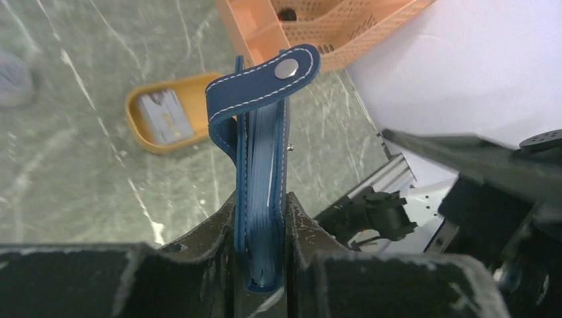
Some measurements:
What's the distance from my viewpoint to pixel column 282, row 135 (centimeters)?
About 10.6 cm.
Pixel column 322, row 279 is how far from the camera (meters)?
Roughly 0.032 m.
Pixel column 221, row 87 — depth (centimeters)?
Close to 10.8 cm.
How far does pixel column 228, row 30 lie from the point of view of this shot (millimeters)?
Around 598 mm.
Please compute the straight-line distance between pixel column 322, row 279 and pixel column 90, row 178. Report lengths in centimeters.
45.8 cm or so.
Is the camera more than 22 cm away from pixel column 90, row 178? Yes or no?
yes
